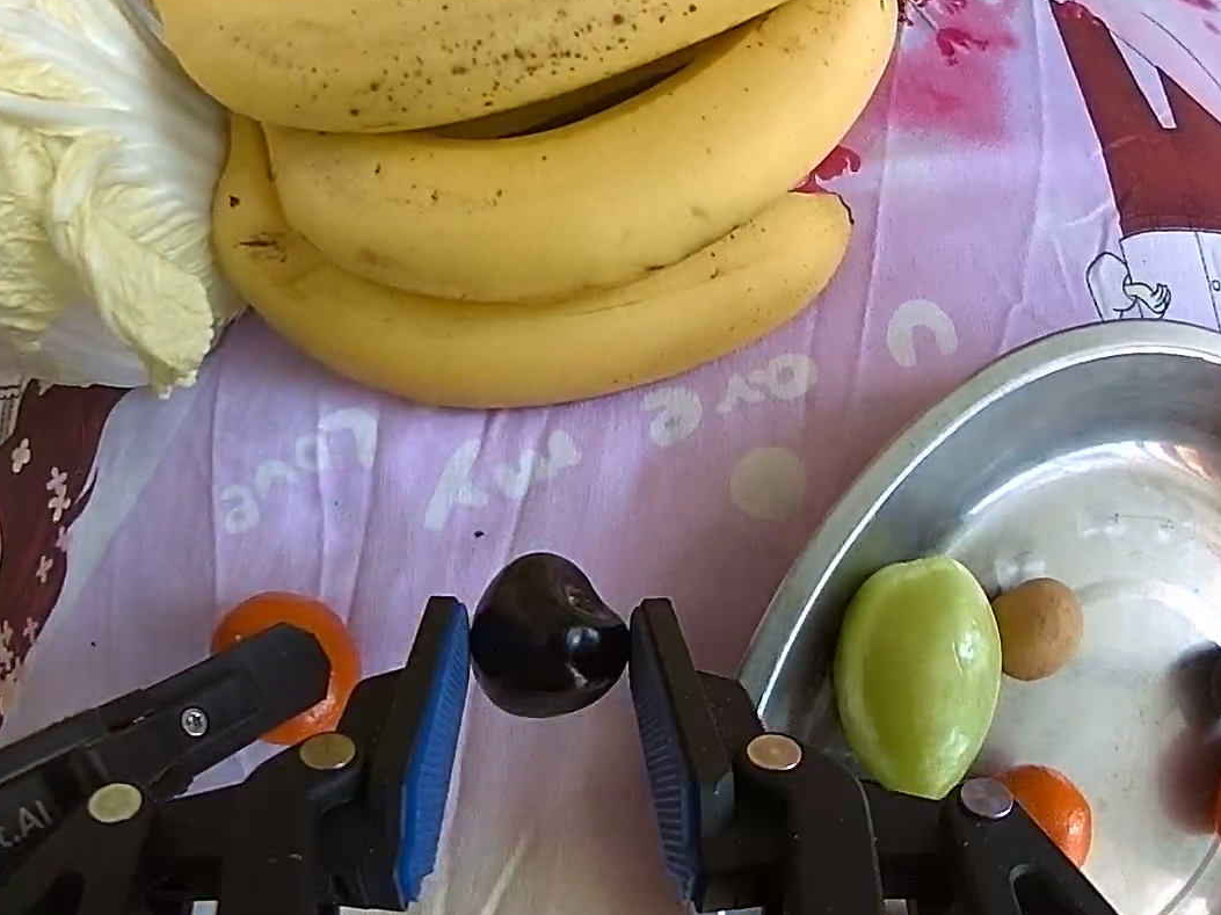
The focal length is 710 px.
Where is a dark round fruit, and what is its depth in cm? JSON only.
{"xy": [550, 646], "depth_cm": 11.1}
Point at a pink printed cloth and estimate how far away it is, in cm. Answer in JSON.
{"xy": [1078, 138], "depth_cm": 17.3}
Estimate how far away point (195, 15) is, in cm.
11.6
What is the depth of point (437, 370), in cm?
17.8
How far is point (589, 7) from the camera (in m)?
0.12
